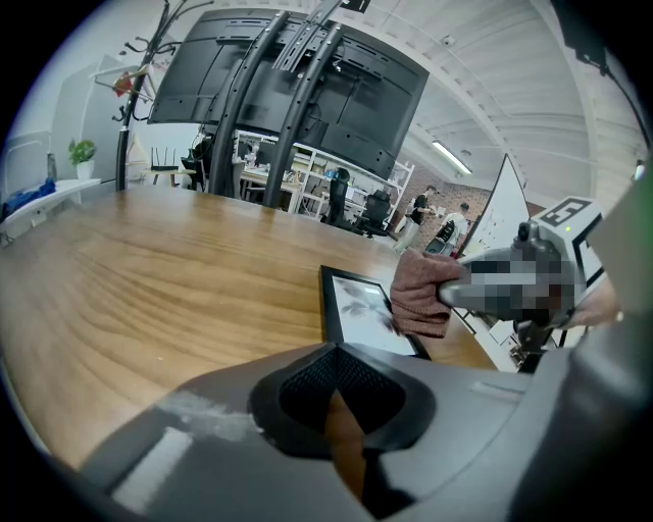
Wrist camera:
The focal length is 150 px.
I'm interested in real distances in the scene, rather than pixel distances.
Input: Based on this photo, what's the distance between the point at (369,147) and the point at (220,168)? Round it.
Output: 22 inches
Input: What's the z-distance of the point at (427,181) from the camera? Round it.
Output: 132 inches
Input: What's the z-distance of the point at (369,139) from the camera? Round it.
Output: 20 inches
